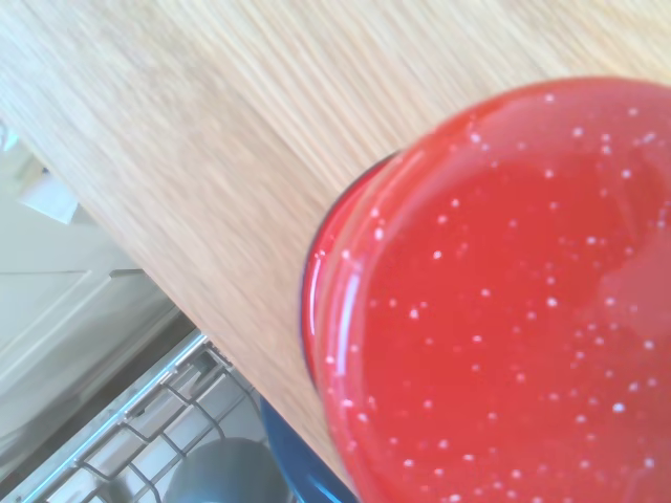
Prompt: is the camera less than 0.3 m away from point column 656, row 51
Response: Yes

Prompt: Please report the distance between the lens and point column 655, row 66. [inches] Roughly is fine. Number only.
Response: 7

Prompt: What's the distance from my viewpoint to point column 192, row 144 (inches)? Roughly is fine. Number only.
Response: 7

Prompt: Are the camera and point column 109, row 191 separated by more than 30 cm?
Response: No

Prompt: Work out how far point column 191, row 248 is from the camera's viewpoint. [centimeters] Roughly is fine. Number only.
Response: 17

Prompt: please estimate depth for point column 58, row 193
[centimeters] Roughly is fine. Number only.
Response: 21

